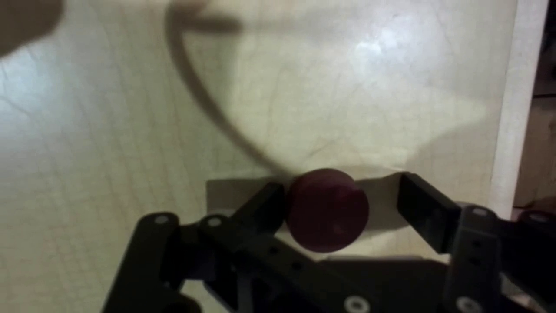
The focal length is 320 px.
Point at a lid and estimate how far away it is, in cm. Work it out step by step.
Pixel: (328, 213)
Edge pixels: (327, 168), (327, 252)
Size in the image = 252 - 168 = 84 px
True size ≈ 4.0 cm
Distance = focal length · true size / size in the image = 320 · 4.0 / 84 = 15.2 cm
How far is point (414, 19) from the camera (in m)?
0.137
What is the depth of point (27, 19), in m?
0.117
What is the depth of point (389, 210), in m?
0.164
